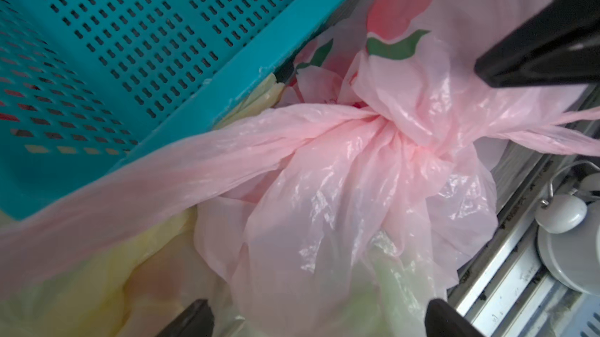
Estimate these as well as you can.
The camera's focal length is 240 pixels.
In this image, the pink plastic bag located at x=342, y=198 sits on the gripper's right.
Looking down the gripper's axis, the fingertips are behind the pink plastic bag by 3.2 cm.
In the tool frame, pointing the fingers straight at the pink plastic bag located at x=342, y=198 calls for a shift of 1.4 cm right and 3.2 cm up.
